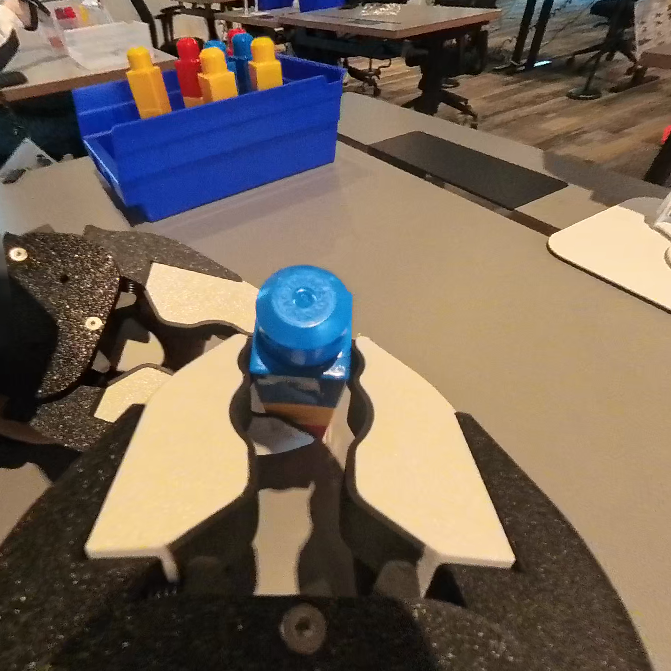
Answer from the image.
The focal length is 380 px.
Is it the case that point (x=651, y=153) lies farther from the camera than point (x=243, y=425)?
Yep.

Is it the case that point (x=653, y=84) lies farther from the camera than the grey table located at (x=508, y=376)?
Yep.

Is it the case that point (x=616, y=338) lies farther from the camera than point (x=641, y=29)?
Nope.

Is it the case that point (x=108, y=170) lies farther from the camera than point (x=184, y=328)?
Yep.

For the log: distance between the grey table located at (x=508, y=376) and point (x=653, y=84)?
474.6 cm.

